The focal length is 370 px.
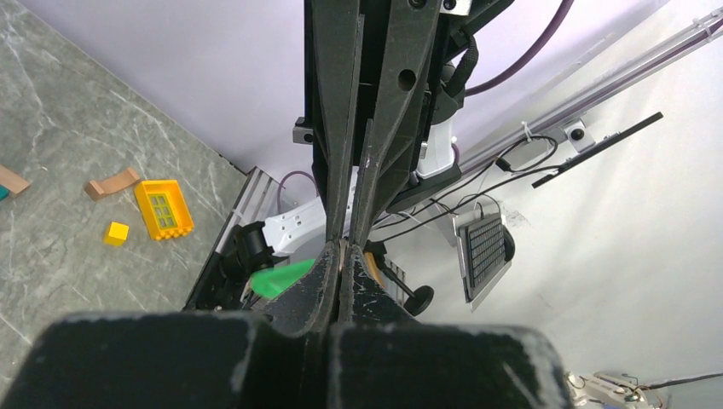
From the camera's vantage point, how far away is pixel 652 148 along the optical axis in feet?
3.094

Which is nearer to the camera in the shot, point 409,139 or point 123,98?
point 409,139

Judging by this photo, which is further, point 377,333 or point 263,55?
point 263,55

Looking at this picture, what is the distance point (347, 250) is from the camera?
0.436 ft

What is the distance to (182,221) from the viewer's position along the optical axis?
0.664 metres

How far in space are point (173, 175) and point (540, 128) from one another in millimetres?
732

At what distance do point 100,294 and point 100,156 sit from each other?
243mm

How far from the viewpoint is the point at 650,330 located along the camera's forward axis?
1.546 metres

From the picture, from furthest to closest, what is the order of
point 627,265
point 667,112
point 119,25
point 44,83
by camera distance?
point 627,265, point 667,112, point 119,25, point 44,83

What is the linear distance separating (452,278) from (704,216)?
2.546 feet

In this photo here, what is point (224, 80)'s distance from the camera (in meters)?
0.756

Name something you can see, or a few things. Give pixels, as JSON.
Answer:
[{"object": "flat green plastic key tag", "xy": [280, 279]}]

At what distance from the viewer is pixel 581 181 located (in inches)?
40.65

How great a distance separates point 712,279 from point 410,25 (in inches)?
66.78

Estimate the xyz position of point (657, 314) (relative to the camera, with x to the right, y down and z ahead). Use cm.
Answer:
(119.6, 43.5, 146.3)

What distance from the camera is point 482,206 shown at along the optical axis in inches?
35.75

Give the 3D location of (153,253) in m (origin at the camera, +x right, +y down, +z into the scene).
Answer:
(-0.348, 0.078, 0.612)

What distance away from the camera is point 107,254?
55.8 centimetres
